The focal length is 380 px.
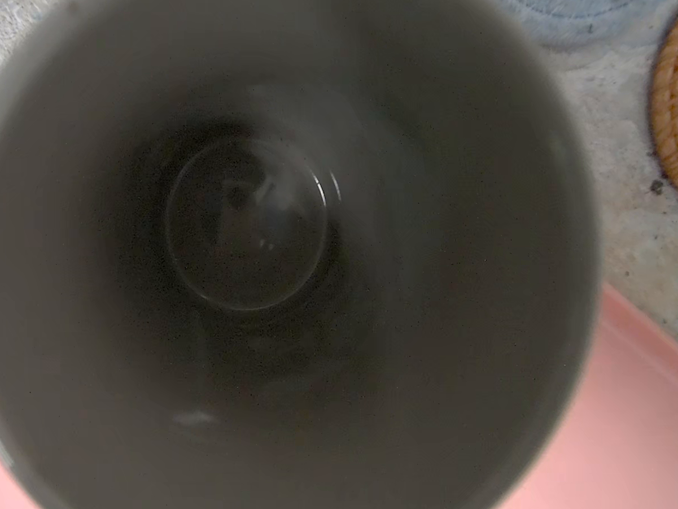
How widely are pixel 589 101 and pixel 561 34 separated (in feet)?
0.098

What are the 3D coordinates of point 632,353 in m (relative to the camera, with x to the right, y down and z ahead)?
(0.125, 0.041, 0.209)

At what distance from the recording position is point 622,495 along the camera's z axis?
223 millimetres

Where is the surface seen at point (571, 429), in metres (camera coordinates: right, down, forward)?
(0.102, 0.075, 0.210)

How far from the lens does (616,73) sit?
189 millimetres

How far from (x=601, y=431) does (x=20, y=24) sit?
0.989 feet

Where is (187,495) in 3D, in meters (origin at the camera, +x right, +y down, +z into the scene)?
(-0.025, 0.037, 0.059)

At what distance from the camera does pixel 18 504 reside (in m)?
0.145

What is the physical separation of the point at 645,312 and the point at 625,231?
37 mm

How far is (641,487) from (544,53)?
0.632ft

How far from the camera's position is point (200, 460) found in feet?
0.222

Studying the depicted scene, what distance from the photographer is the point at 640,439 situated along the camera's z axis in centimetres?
21.9

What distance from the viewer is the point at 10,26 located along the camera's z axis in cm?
12.0

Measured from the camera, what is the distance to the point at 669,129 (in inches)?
7.58

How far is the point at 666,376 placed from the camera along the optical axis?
215mm

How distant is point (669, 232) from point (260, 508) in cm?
21.3

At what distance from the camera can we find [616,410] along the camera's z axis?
21.3cm
